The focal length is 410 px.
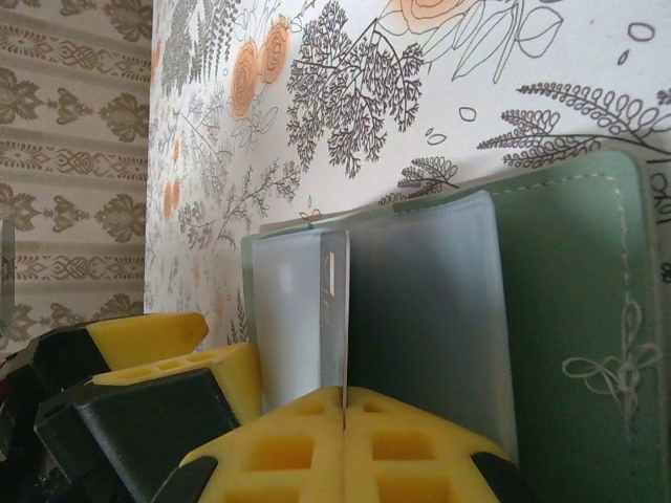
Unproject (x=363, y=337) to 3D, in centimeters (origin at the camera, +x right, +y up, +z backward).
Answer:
(0.7, -2.5, -11.8)

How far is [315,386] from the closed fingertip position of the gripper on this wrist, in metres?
0.042

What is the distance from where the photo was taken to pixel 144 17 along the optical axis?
22.91 inches

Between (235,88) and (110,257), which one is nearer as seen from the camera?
(235,88)

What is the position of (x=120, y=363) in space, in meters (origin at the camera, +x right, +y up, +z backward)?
(-0.120, -0.061, -0.222)

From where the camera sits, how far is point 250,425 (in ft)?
0.241

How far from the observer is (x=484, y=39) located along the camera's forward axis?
90mm

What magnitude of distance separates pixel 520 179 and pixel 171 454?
0.413 ft

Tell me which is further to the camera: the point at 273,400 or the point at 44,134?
the point at 44,134

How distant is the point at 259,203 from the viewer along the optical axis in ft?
0.651

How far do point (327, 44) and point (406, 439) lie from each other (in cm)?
13.3

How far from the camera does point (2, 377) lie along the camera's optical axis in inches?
6.26

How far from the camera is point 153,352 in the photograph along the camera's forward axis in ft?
0.762

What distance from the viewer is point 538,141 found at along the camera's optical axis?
0.079m

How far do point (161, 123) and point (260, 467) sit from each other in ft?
1.460

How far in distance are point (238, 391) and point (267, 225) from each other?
0.076 m

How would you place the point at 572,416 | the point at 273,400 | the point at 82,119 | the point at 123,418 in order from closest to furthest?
the point at 572,416 → the point at 123,418 → the point at 273,400 → the point at 82,119

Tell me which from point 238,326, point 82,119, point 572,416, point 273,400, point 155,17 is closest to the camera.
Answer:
point 572,416

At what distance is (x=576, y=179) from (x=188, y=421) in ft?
0.415

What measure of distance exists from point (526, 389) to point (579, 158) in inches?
1.68

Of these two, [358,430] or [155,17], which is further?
[155,17]

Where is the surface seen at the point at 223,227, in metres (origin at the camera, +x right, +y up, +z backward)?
(-0.068, 0.014, -0.245)

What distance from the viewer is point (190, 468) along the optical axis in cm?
6.1

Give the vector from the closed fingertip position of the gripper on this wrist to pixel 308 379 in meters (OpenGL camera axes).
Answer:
(-0.011, -0.007, -0.044)

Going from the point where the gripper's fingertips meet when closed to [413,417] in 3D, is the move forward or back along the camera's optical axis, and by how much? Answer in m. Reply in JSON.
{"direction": "back", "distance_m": 0.019}

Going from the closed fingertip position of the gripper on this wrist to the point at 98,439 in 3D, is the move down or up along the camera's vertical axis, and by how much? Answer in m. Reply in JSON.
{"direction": "down", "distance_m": 0.019}

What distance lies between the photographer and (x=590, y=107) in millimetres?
71
